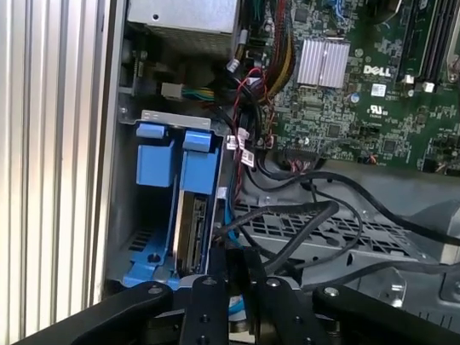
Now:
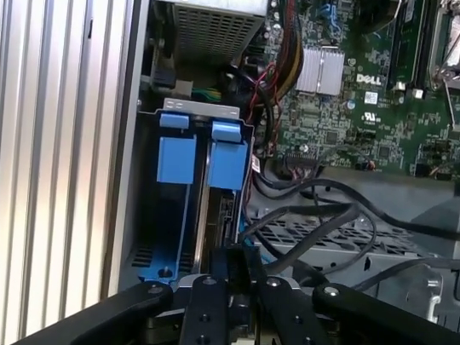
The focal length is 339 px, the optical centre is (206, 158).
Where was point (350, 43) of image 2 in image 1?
[359, 32]
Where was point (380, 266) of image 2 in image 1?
[362, 263]
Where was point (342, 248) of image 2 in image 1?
[327, 243]
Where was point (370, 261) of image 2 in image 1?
[352, 258]
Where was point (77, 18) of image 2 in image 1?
[90, 13]
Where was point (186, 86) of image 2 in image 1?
[175, 89]
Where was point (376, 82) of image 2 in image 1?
[386, 73]
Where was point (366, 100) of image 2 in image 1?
[373, 93]
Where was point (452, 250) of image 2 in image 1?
[441, 253]
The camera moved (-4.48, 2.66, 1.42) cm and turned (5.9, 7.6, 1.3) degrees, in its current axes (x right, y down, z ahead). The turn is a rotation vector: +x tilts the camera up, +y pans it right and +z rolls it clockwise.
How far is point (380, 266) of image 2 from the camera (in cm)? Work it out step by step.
Same point in image 1: (362, 263)
Lens distortion: small
With the camera's turn undone = (362, 263) rotated by (-5.9, -7.6, -1.3) degrees = (318, 293)
Parallax in x = 318 - 380 = -62 px
Pixels from centre = 318 - 206 = 112 px
Depth = (focal length × move right - pixels from centre × move ahead) / parallax = (339 × (-4.48) - 112 × 1.42) / (-62) = (-1518.72 - 159.04) / (-62) = -1677.76 / (-62) = 27.1 cm
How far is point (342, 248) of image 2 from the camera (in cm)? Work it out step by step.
Same point in image 1: (327, 243)
Lens distortion: small
With the camera's turn undone = (327, 243) rotated by (-5.9, -7.6, -1.3) degrees = (283, 275)
Parallax in x = 283 - 342 = -59 px
Pixels from centre = 283 - 206 = 77 px
Depth = (focal length × move right - pixels from centre × move ahead) / parallax = (339 × (-4.48) - 77 × 1.42) / (-59) = (-1518.72 - 109.34) / (-59) = -1628.06 / (-59) = 27.6 cm
